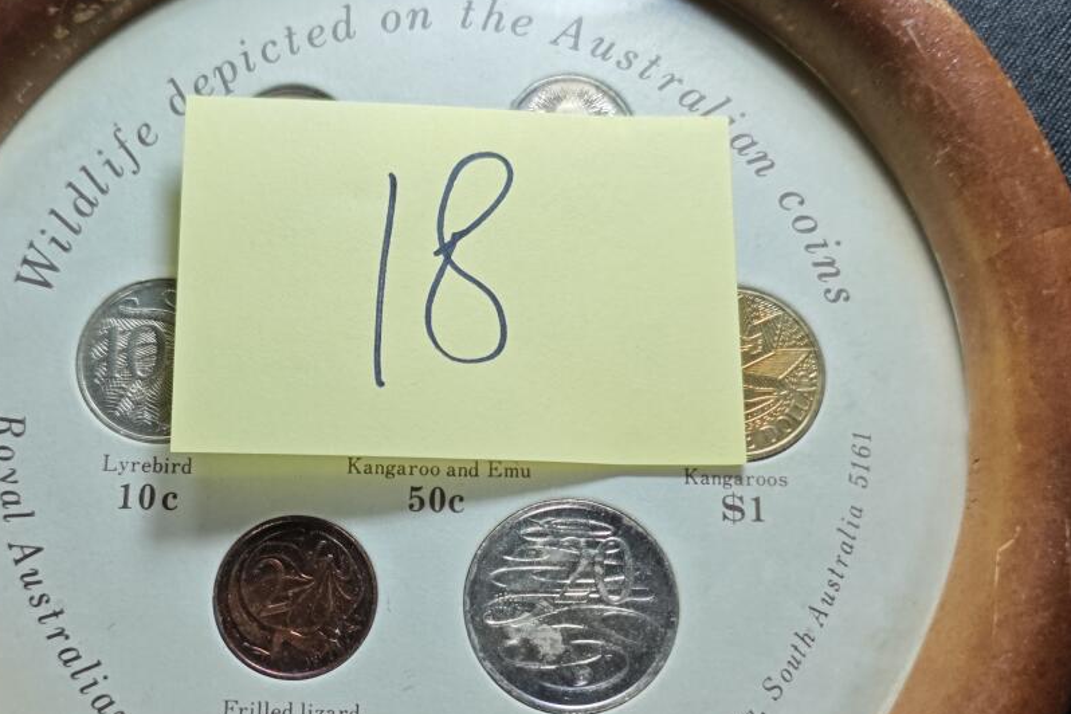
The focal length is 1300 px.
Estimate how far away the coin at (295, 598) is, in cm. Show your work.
Endpoints: (212, 597), (377, 597)
Actual size ≈ 2.2 cm
Size in the image = 377 - 212 = 165 px
Distance = focal length · actual size / size in the image = 1300 · 2.2 / 165 = 17.3 cm
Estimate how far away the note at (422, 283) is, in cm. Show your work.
Endpoints: (178, 276), (737, 294)
Actual size ≈ 7.6 cm
Size in the image = √((737 - 178)² + (294 - 276)²) = 559 px
Distance = focal length · actual size / size in the image = 1300 · 7.6 / 559 = 17.7 cm
